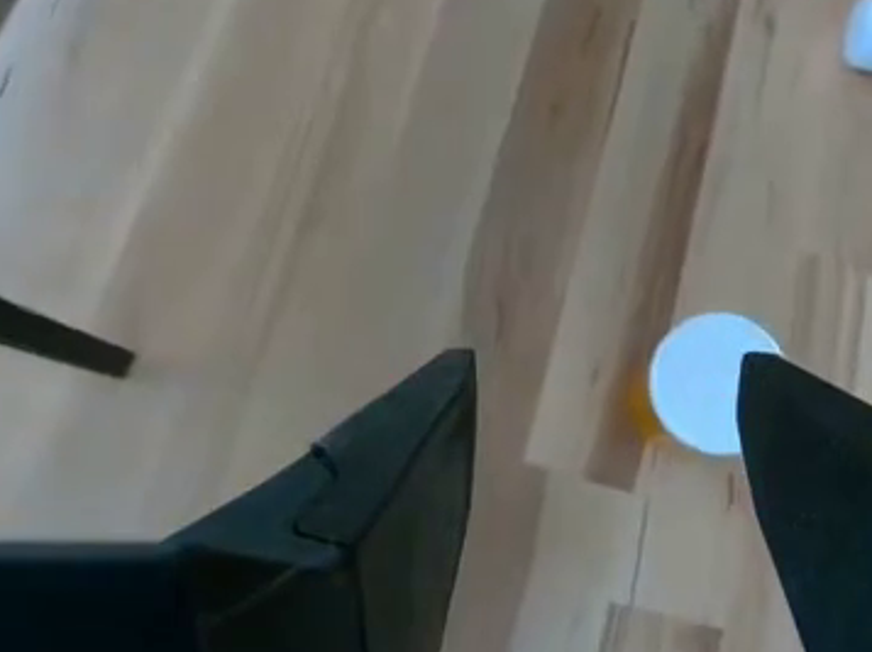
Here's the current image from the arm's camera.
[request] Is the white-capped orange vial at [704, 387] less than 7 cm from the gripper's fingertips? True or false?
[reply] False
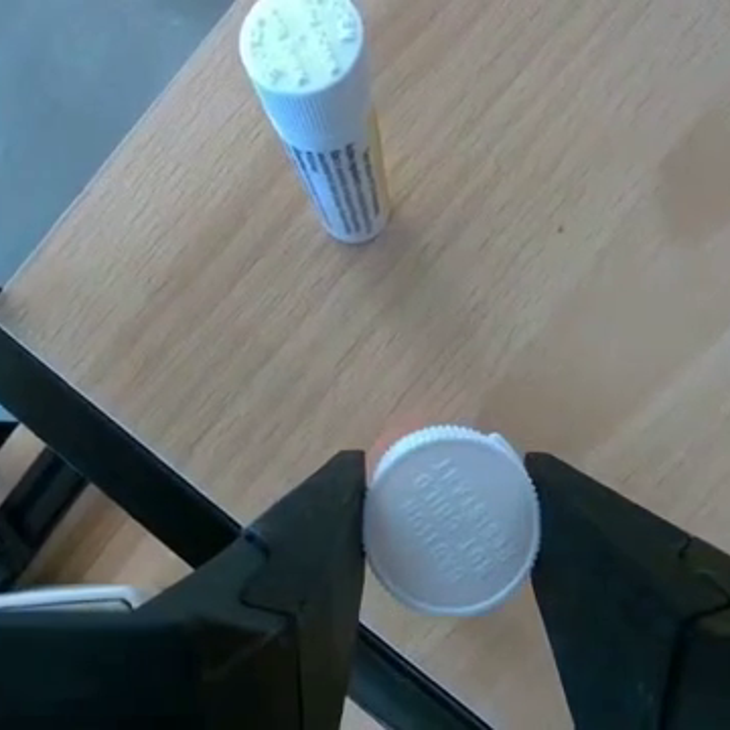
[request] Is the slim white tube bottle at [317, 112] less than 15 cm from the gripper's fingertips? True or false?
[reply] True
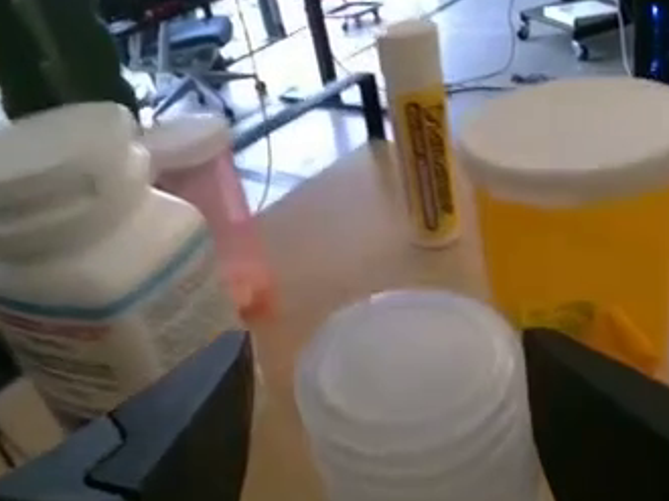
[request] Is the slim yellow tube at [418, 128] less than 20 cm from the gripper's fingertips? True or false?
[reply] True
